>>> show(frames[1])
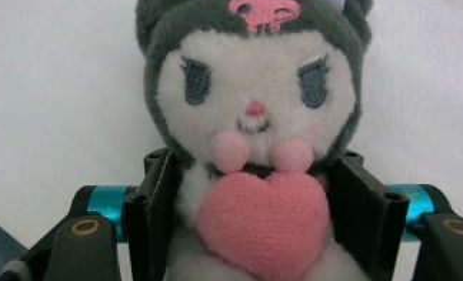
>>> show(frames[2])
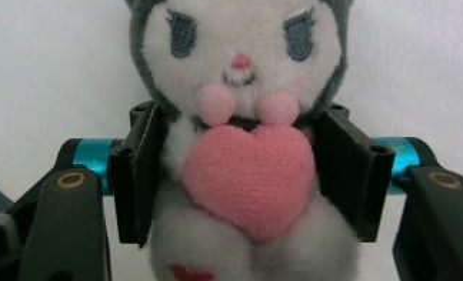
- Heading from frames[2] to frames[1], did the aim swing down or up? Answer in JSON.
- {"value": "up"}
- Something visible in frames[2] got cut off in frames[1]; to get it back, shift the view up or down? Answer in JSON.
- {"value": "down"}
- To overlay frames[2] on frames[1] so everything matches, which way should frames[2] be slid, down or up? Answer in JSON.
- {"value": "down"}
